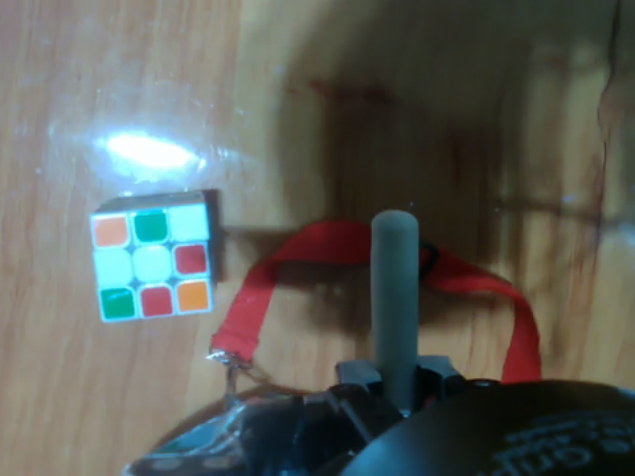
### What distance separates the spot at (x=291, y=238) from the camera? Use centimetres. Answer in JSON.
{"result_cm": 34.5}

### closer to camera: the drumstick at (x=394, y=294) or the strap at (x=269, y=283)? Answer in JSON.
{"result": "drumstick"}

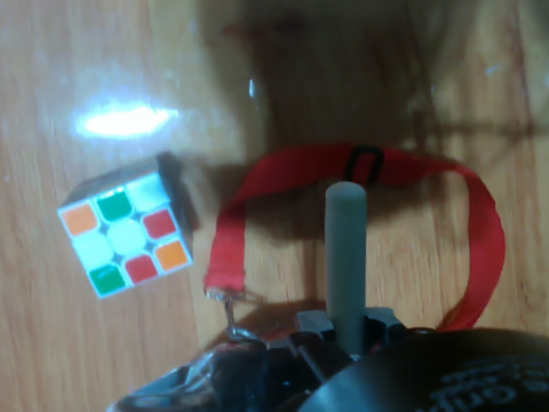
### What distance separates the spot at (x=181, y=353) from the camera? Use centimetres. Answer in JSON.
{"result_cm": 35.4}

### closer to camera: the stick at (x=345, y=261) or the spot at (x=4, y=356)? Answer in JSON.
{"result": "stick at (x=345, y=261)"}

